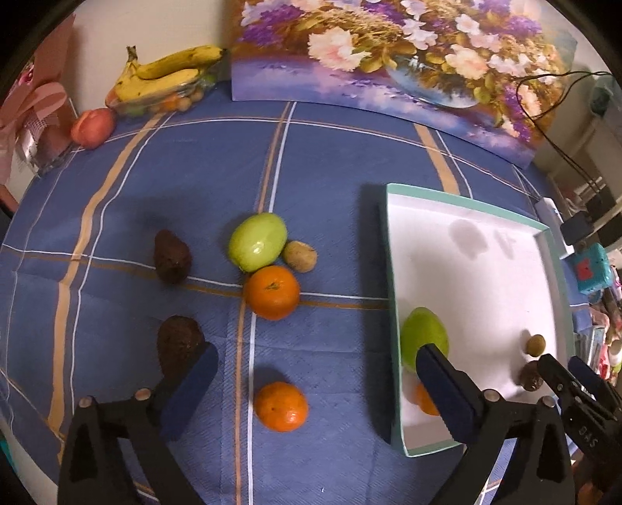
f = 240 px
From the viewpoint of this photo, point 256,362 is 164 mm away.
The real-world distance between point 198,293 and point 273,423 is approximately 115 mm.
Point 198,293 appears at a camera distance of 177 mm.
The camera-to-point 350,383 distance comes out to 166 mm.
